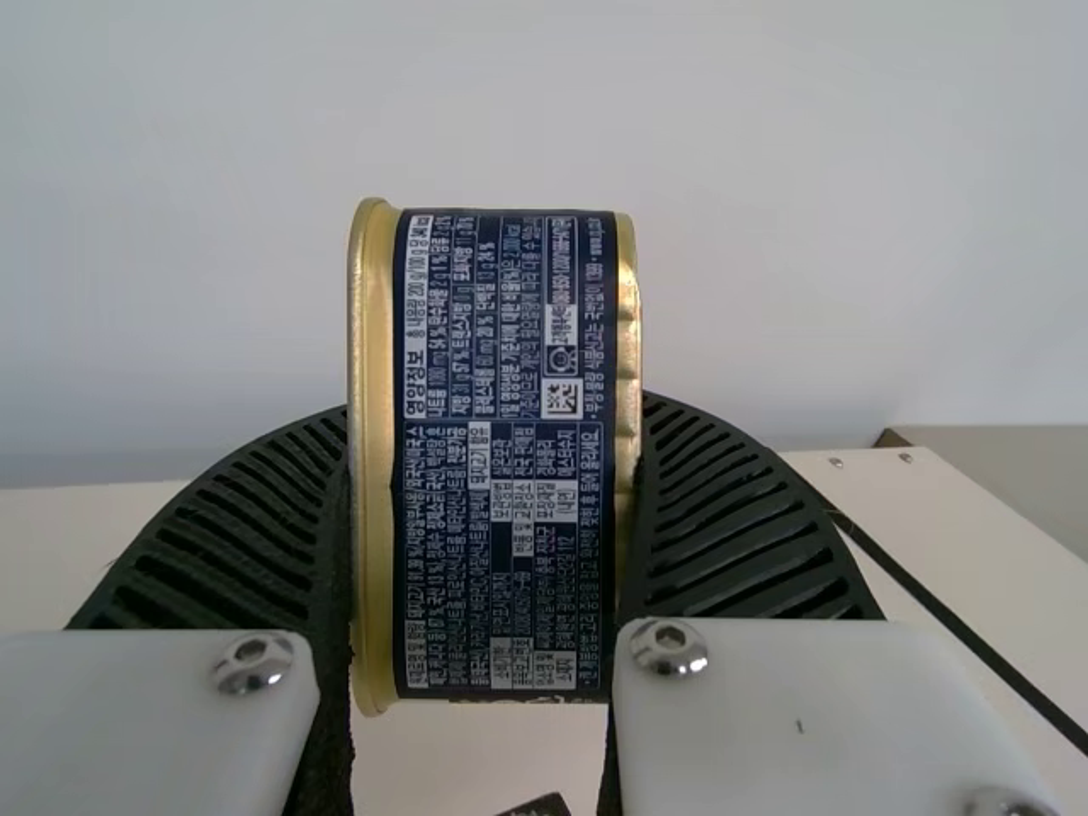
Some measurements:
How wide does the hand have to open to take the can at [497, 318]?
4.5 centimetres
how long the can at [497, 318] is?
7.7 centimetres
Where along the depth axis is the can at [497, 318], counting from the camera?
10.3 centimetres
